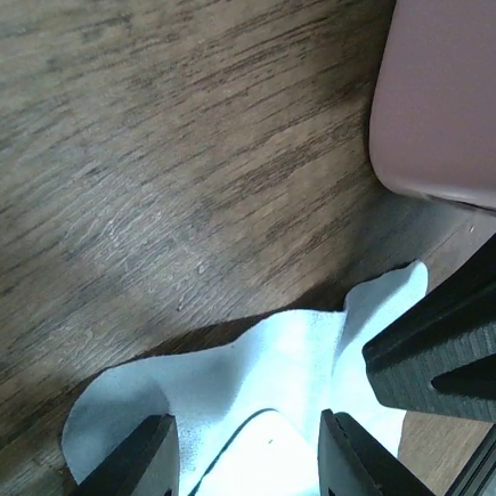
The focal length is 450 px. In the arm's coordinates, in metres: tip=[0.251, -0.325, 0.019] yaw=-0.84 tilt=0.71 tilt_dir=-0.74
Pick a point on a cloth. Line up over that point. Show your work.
Cloth: at (295, 365)
Going straight down, the gripper lands at: (212, 410)
Gap right in the picture ≈ 0.028 m
Gap up in the picture ≈ 0.001 m
Picture right, in the arm's axes = (cos(yaw), sin(yaw)) = (cos(-0.84), sin(-0.84)) = (0.667, -0.745)
Picture up, in the arm's axes = (-sin(yaw), cos(yaw)) = (0.745, 0.667)
Move = gap right * picture right + gap up * picture up = 0.028 * (0.667, -0.745) + 0.001 * (0.745, 0.667) = (0.019, -0.020) m
Goal = tip + move = (0.251, -0.325) + (0.019, -0.020) = (0.270, -0.345) m
Length of the move = sqrt(0.019^2 + (-0.020)^2) = 0.028 m
Lined up before moving (within 0.02 m)? 0.028 >= 0.02, so no
